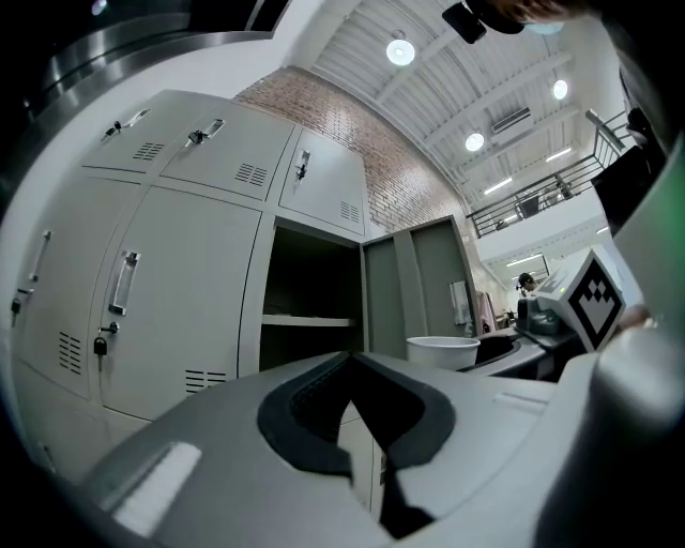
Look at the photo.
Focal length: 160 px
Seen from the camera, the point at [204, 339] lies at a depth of 20.1 centimetres.
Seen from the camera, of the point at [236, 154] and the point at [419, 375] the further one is the point at [236, 154].
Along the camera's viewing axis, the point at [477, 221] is 407.5 centimetres out.
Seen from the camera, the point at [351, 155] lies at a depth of 60.2 centimetres.
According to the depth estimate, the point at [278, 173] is 37.1 centimetres from the camera.
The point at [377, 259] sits 43.5 centimetres from the camera.
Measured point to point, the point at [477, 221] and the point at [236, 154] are 596.7 centimetres apart.
